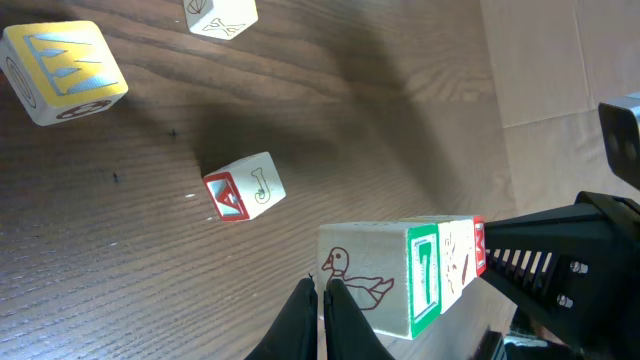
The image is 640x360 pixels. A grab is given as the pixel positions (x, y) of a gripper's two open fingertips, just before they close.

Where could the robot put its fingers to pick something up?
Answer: [[213, 136], [255, 235]]

